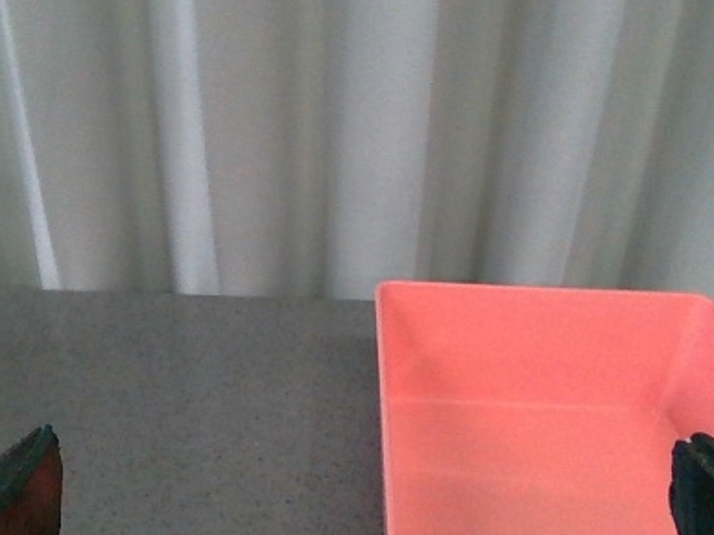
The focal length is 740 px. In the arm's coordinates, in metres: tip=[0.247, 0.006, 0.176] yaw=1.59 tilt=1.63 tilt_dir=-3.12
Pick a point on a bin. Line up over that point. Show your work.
Bin: at (571, 521)
Where the gripper would land: below the image
Offset right in the image ≈ 0.161 m
Offset up in the image ≈ 0.272 m
Image right, in the arm's axes = (cos(yaw), sin(yaw)) = (cos(1.59), sin(1.59)) = (-0.019, 1.000)
Image up, in the arm's axes = (-sin(yaw), cos(yaw)) = (-1.000, -0.019)
Move = offset right × image right + offset up × image up = 0.161 × (-0.019, 1.000) + 0.272 × (-1.000, -0.019) = (-0.275, 0.156) m
Target = tip + move = (0.247, 0.006) + (-0.275, 0.156) = (-0.028, 0.162) m
Distance to move = √((-0.275)² + 0.156²) = 0.316 m
Lined up before the move (within 0.02 m)? 0.316 ≥ 0.02, so no
